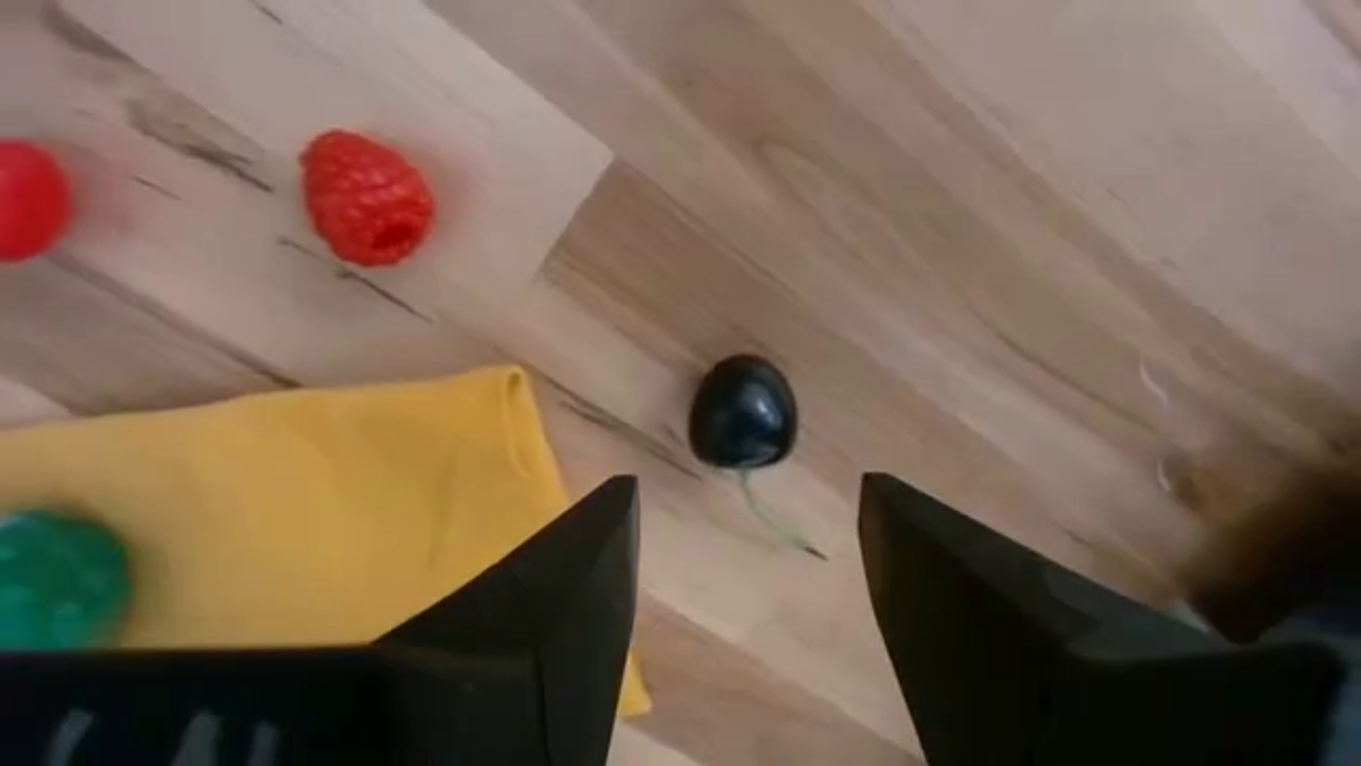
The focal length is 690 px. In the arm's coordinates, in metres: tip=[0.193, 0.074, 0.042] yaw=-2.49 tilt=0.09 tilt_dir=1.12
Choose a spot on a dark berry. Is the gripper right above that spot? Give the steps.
Dark berry: pixel (745, 411)
Spot straight below the gripper: (757, 396)
Error right in the image ~ -0.002 m
Error up in the image ~ -0.003 m
Image right, in the arm's axes = (cos(yaw), sin(yaw)) = (cos(-2.49), sin(-2.49)) = (-0.795, -0.606)
Image up, in the arm's axes = (-sin(yaw), cos(yaw)) = (0.606, -0.795)
Move = error right * image right + error up * image up = -0.002 * (-0.795, -0.606) + (-0.003) * (0.606, -0.795) = (0.000, 0.004) m
Goal = tip + move = (0.193, 0.074) + (0.000, 0.004) = (0.193, 0.078) m
Length of the move = sqrt(0.000**2 + 0.004**2) = 0.004 m
Lined up (within 0.02 m)? 0.004 < 0.02, so yes
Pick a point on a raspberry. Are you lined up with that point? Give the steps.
Raspberry: pixel (366, 194)
Spot straight below the gripper: (757, 396)
Error right in the image ~ -0.074 m
Error up in the image ~ 0.043 m
Image right, in the arm's axes = (cos(yaw), sin(yaw)) = (cos(-2.49), sin(-2.49)) = (-0.795, -0.606)
Image up, in the arm's axes = (-sin(yaw), cos(yaw)) = (0.606, -0.795)
Move = error right * image right + error up * image up = -0.074 * (-0.795, -0.606) + 0.043 * (0.606, -0.795) = (0.085, 0.011) m
Goal = tip + move = (0.193, 0.074) + (0.085, 0.011) = (0.278, 0.085) m
Length of the move = sqrt(0.085**2 + 0.011**2) = 0.086 m
Lined up (within 0.02 m)? 0.086 >= 0.02, so no
